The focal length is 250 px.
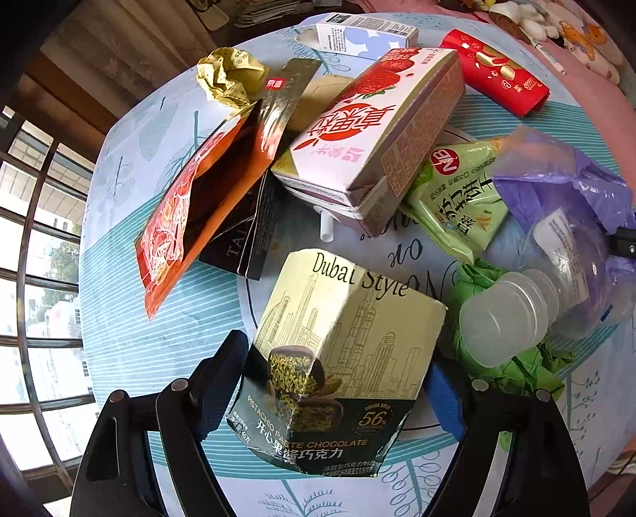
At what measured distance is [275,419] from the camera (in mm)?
76

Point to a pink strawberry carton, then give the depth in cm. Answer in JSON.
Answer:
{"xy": [373, 131], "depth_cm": 8.4}

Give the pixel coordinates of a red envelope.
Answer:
[496, 79]

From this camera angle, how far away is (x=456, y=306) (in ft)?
0.382

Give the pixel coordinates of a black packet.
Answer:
(246, 239)

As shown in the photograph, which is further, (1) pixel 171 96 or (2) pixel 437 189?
(1) pixel 171 96

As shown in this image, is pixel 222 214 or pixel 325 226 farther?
pixel 325 226

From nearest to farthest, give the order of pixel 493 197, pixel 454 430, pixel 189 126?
pixel 454 430, pixel 493 197, pixel 189 126

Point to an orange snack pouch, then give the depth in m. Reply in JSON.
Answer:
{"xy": [190, 206], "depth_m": 0.099}

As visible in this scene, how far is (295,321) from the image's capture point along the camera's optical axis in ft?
0.276

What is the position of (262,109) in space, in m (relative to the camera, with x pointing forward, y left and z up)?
(0.101, 0.034, 0.082)

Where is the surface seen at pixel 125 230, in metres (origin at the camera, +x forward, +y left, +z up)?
(0.163, 0.187, 0.038)

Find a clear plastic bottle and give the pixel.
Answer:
[516, 315]

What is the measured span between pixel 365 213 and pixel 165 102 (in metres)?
0.300

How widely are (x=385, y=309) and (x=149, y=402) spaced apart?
0.091 metres

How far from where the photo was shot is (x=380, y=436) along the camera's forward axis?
83mm

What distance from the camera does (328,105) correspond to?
106mm

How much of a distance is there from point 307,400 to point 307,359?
0.55 inches

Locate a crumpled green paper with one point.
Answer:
[516,366]

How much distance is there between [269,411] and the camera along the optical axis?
79 mm

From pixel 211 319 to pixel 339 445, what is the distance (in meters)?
0.104

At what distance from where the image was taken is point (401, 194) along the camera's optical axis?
0.103 m

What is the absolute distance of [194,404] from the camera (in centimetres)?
6.3
